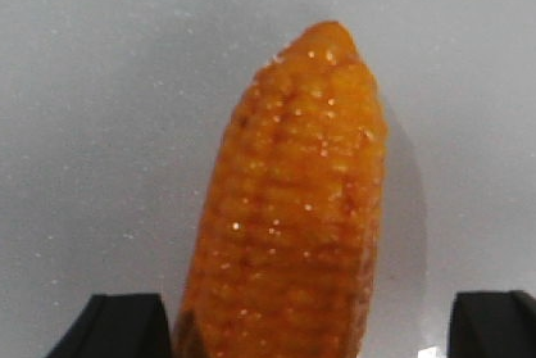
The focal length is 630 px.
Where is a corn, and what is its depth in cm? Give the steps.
Pixel: (269, 325)
Endpoints: (195, 250), (370, 283)
Size in pixels = √((370 - 195)² + (283 - 250)²) = 178 px
Physical size ≈ 3.8 cm
Depth = focal length × physical size / size in pixels = 630 × 3.8 / 178 = 13.4 cm
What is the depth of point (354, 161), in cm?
12.9
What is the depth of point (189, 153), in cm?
16.7
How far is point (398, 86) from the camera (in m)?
0.16
